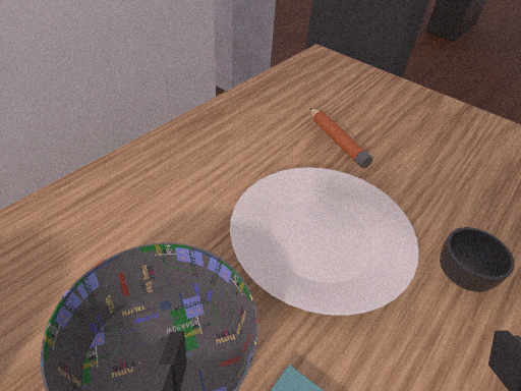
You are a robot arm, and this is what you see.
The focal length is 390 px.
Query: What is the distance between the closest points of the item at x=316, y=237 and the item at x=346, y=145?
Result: 3.7 centimeters
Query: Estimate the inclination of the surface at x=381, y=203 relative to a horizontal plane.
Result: 20 degrees
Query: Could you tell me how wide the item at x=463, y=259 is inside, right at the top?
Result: 5.3 centimeters
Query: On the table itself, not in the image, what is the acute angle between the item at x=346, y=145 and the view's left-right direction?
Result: 63 degrees
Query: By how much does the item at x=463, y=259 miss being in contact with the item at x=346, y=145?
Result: 12.8 centimeters
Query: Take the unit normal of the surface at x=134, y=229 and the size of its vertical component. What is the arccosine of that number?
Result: 0 degrees
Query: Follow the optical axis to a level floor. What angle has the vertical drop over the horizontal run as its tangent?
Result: 45 degrees
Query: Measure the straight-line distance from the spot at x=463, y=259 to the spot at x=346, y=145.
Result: 18.4 centimeters
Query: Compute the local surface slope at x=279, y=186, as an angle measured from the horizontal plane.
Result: 20 degrees
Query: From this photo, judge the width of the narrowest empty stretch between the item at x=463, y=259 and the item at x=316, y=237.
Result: 2.4 centimeters
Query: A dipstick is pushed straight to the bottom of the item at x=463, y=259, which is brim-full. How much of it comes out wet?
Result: 2.0 centimeters
